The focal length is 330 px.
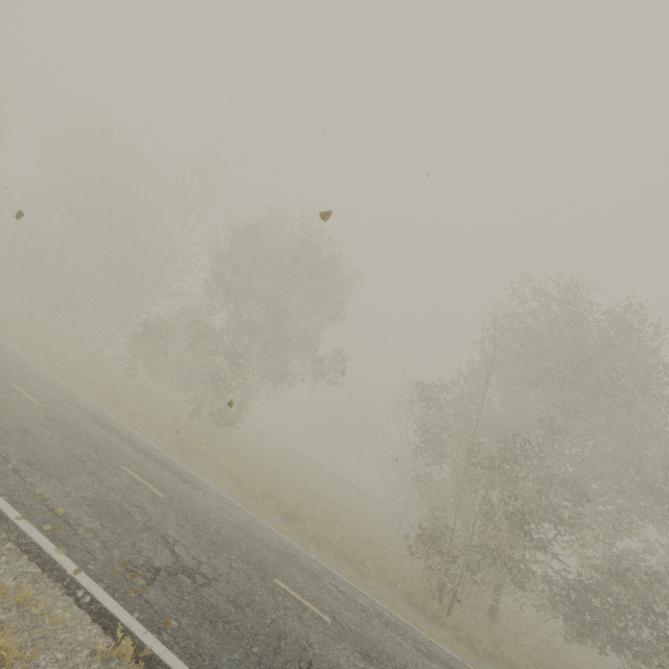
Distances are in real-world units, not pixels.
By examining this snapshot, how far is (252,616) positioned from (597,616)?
13.8 metres

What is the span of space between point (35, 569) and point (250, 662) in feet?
11.1

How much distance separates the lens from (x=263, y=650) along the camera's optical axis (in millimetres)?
5391

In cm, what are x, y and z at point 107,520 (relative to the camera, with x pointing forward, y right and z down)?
(644, -438, 357)

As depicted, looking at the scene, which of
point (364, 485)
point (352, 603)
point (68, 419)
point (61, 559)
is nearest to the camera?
point (61, 559)

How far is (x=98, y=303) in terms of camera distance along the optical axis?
2491 centimetres

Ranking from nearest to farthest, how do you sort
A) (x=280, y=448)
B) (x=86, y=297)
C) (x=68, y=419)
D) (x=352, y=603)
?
(x=352, y=603) → (x=68, y=419) → (x=86, y=297) → (x=280, y=448)

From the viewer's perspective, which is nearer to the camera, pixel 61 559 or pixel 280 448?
pixel 61 559

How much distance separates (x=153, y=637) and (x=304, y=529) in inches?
366

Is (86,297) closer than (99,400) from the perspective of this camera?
No

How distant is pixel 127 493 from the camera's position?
7.77 meters

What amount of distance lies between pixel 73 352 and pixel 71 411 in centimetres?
1394

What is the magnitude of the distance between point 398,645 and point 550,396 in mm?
11607

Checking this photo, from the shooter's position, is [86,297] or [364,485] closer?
[86,297]

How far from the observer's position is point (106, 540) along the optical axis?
19.3 feet

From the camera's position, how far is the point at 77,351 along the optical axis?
23500 mm

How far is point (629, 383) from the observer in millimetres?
14438

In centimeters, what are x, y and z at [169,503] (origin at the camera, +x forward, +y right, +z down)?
(850, -418, 429)

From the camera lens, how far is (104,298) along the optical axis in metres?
25.2

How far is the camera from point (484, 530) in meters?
14.4

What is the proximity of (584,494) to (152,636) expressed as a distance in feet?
51.7

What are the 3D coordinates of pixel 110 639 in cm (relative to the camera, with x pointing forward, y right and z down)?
(434, -291, 396)
